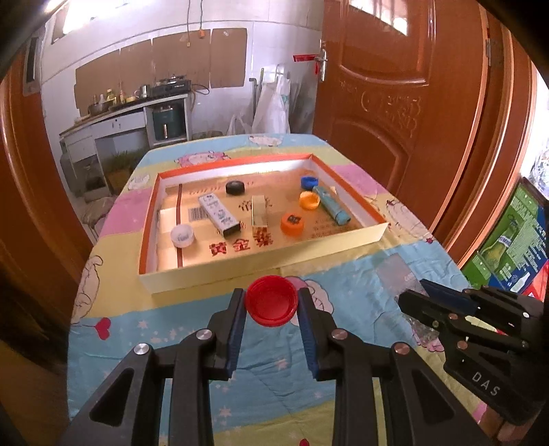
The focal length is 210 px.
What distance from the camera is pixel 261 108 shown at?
135.9cm

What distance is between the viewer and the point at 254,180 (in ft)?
1.166

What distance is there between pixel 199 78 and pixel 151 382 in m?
2.160

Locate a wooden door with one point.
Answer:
[412, 85]

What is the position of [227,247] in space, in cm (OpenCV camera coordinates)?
(-5.3, 0.9, 24.4)

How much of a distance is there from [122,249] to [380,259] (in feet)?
1.100

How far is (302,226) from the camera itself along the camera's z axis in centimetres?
26.1

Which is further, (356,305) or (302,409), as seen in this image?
(356,305)

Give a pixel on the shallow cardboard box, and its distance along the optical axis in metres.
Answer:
(261, 262), 0.211 metres

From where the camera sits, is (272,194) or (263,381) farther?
(272,194)

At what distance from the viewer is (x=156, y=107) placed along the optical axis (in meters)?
1.223

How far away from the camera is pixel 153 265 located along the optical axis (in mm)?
211

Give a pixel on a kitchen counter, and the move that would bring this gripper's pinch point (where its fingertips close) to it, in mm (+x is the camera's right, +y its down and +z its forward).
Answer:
(130, 113), offset (-1062, -977, 962)

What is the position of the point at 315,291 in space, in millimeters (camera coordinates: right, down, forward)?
(43, 53, 208)

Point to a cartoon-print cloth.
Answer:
(191, 329)

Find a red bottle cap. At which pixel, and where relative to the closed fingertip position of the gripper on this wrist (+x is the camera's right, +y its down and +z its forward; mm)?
(271, 304), offset (0, 2, -16)

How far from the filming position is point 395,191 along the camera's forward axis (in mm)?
630

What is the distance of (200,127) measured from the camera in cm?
171.5

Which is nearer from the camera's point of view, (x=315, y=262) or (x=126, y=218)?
(x=315, y=262)

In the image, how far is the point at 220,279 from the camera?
0.685 ft

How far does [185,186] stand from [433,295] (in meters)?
0.377

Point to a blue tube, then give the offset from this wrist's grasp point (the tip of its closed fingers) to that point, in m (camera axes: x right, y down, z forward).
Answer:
(331, 204), offset (0.087, -0.086, 0.165)

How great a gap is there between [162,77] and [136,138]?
640mm
